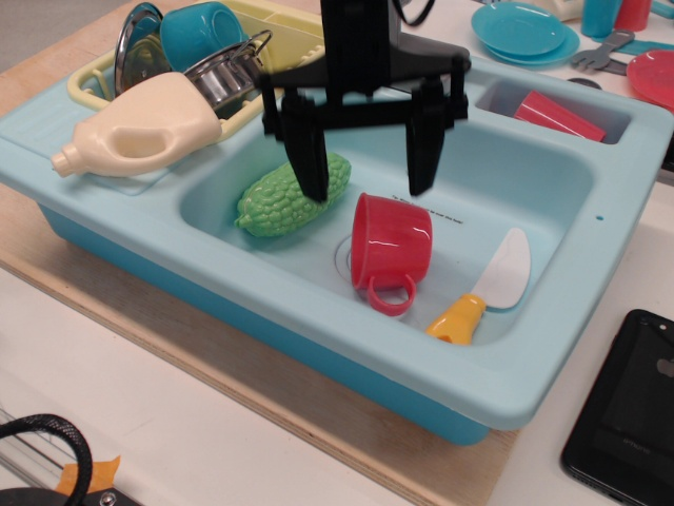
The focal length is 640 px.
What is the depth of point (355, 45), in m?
0.283
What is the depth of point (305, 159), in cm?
31.9
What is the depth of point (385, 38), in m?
0.281
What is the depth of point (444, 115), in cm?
30.2
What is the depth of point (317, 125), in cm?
31.7
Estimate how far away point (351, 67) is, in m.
0.290
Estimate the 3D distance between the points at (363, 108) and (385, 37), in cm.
4.0
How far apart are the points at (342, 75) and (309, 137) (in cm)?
3.5
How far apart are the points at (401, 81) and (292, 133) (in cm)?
5.7
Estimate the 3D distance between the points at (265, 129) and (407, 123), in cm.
7.0
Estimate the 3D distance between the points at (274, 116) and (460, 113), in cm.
9.1
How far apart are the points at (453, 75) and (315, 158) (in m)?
0.079
